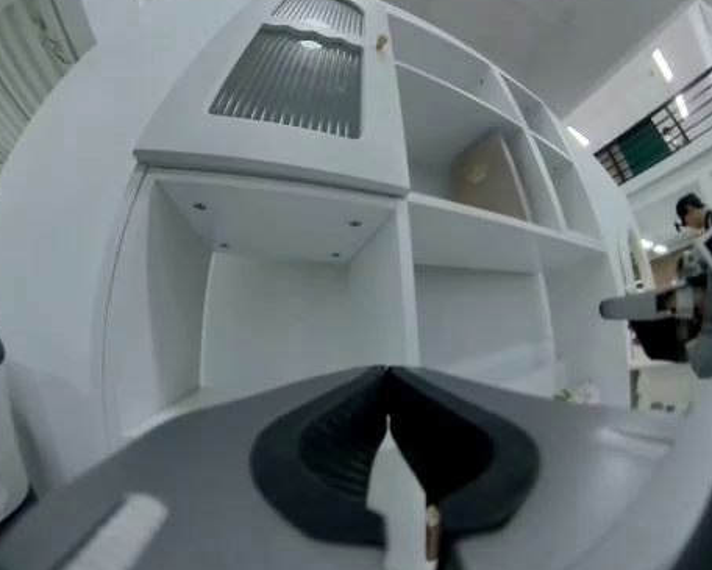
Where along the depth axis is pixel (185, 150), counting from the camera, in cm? 18.3
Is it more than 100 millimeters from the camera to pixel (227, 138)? Yes
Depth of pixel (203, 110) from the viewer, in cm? 19.6
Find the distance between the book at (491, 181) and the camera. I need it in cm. 46.8
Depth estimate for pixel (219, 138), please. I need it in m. 0.195
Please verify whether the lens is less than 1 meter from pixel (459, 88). Yes
